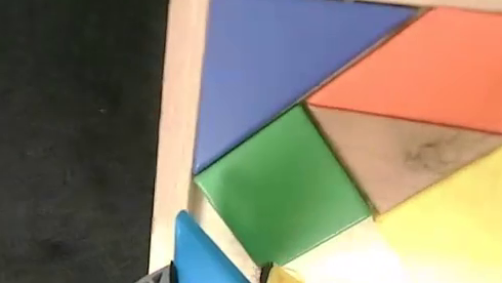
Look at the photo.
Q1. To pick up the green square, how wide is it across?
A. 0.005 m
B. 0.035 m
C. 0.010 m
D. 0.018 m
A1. B.

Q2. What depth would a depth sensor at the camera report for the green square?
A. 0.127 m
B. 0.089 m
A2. A.

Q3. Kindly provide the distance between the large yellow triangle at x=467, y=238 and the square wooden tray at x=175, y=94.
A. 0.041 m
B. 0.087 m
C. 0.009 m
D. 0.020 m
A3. B.

